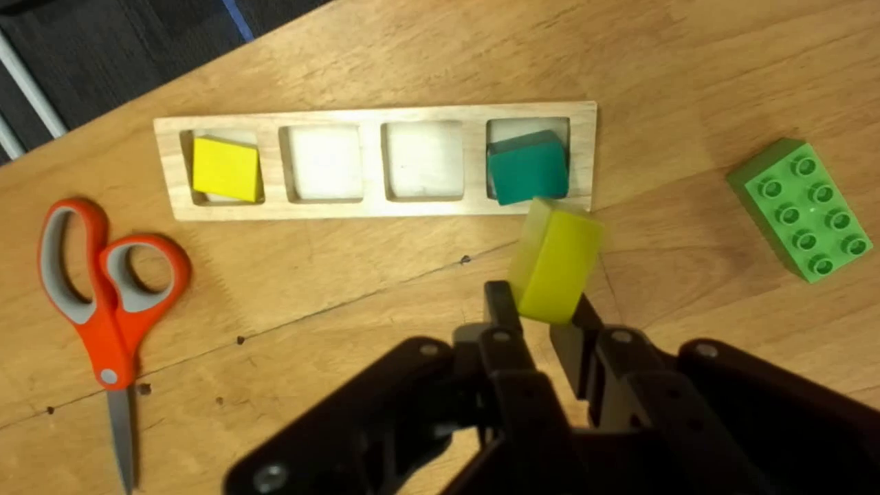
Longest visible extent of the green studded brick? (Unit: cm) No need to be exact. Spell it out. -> seven centimetres
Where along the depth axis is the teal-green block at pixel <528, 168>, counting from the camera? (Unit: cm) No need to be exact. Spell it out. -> twenty-two centimetres
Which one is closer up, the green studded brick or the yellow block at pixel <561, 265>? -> the yellow block
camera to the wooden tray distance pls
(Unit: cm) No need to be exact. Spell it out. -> twenty-five centimetres
